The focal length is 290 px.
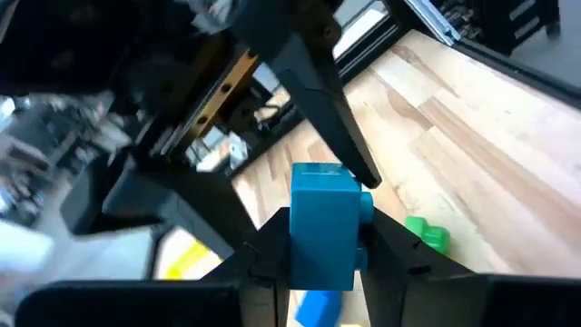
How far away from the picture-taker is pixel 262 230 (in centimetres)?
8.4

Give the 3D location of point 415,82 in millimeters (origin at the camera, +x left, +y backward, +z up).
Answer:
(-186, -446, 128)

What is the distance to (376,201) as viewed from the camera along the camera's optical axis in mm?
376

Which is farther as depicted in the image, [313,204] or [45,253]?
[45,253]

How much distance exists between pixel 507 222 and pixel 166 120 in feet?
0.97

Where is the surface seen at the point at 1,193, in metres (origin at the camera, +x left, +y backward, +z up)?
(3.620, -3.615, -0.329)

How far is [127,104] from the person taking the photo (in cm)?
13.0

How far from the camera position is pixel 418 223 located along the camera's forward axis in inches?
11.36

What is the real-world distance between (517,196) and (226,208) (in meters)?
0.28

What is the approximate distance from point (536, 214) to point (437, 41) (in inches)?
12.55

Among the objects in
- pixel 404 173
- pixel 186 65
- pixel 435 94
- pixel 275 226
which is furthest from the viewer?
pixel 435 94

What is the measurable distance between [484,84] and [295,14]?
35.3 centimetres

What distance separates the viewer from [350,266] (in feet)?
0.27

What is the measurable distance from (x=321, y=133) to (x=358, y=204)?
31 millimetres

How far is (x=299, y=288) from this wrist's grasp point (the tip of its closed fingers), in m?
0.03

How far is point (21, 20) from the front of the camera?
0.282ft

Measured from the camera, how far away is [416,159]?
1.211 ft

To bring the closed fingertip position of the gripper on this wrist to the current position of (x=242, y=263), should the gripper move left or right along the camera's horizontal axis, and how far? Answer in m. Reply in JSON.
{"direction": "left", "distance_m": 0.021}

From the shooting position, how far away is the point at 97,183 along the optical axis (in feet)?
0.44

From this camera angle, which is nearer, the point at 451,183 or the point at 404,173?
the point at 451,183

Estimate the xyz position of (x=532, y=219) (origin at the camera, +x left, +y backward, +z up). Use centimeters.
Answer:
(-21.1, -25.6, -4.6)

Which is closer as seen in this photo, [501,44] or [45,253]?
[501,44]

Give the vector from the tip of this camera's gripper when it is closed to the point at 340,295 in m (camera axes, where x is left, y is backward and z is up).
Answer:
(-0.044, -0.220, -0.126)

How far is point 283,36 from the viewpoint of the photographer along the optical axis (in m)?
0.10

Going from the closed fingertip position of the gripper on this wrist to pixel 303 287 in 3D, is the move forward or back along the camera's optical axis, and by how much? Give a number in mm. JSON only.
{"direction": "back", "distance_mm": 25}

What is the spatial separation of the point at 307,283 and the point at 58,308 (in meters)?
0.06

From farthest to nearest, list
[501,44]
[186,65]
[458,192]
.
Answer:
1. [501,44]
2. [458,192]
3. [186,65]
